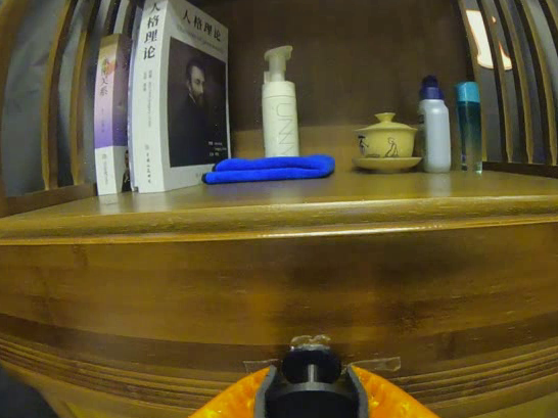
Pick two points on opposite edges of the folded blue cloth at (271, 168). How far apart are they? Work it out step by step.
True span ≈ 14.0 cm
Opposite edges: (209, 172), (335, 165)
Apparent span = √((335 - 209)² + (172 - 165)²) = 126 px
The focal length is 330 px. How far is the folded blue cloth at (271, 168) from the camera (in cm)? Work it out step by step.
Depth = focal length × true span / apparent span = 330 × 14.0 / 126 = 36.7 cm
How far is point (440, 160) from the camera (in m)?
0.366
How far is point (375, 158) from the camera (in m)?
0.373
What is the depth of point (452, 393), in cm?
15.7
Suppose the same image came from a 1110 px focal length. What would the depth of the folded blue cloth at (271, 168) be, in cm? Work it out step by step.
Depth = focal length × true span / apparent span = 1110 × 14.0 / 126 = 123.3 cm
